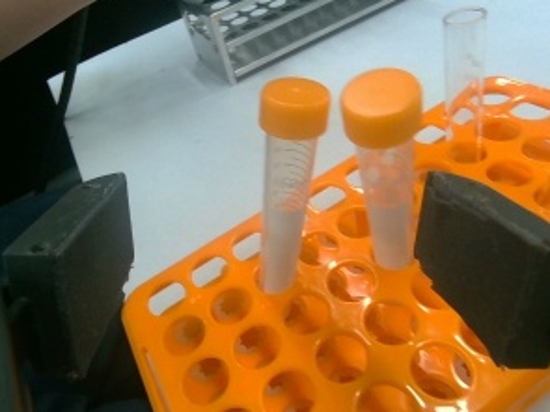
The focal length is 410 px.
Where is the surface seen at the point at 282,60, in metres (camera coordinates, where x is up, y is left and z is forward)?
(0.152, -0.007, 0.423)

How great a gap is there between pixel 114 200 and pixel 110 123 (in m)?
0.36

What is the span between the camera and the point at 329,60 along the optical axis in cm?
40.2

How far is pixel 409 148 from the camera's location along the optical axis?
113 millimetres

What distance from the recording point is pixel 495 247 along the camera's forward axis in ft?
0.26

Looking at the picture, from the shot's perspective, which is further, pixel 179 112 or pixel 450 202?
pixel 179 112

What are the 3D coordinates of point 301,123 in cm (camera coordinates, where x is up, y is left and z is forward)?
(2.4, -0.7, 11.8)

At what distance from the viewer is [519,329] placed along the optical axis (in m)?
0.08

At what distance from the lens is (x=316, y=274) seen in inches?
6.77

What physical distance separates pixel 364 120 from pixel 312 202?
4.44 inches

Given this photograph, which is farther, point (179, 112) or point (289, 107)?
point (179, 112)

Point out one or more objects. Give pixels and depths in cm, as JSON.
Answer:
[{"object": "metal rack", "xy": [289, 15], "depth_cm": 39.9}, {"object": "orange rack", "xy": [299, 351], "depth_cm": 15.1}]

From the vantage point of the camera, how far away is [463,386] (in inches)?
5.25

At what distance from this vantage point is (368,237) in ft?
0.59

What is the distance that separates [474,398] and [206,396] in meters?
0.09

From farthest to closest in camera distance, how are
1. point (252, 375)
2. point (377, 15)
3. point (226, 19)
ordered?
point (377, 15) > point (226, 19) > point (252, 375)

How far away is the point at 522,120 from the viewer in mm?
210

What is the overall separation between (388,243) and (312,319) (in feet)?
0.14
